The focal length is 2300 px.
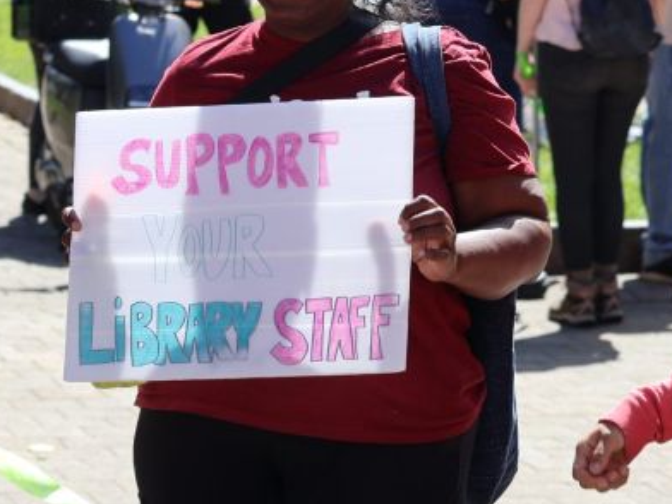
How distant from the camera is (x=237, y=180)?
378 cm

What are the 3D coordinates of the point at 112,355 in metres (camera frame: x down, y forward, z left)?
(0.17, 3.77, 0.37)

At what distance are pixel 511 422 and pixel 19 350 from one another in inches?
201

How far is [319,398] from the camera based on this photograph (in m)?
3.78

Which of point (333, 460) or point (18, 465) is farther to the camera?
point (18, 465)

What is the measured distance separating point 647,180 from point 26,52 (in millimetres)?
7657

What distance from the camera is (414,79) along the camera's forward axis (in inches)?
152

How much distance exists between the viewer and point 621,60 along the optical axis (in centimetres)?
942

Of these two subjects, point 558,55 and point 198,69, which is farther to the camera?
point 558,55

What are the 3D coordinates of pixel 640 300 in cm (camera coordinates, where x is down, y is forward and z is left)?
(21, 1016, -134)

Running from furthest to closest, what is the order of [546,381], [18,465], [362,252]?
[546,381] > [18,465] > [362,252]

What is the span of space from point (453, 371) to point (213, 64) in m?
0.68

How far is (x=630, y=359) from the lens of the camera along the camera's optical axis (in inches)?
356

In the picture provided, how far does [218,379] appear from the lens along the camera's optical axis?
380 centimetres

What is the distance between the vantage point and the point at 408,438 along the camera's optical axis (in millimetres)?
3802

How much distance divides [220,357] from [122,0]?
7.46 metres

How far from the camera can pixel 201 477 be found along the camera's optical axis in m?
3.83

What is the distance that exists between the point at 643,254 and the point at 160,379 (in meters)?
6.93

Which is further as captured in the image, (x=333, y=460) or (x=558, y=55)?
(x=558, y=55)

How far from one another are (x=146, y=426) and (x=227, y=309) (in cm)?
32

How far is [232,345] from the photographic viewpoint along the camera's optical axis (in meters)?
3.74

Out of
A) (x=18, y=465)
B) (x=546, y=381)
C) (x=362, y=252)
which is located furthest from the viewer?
(x=546, y=381)

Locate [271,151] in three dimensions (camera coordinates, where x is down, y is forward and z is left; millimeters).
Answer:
(-164, 3766, 105)
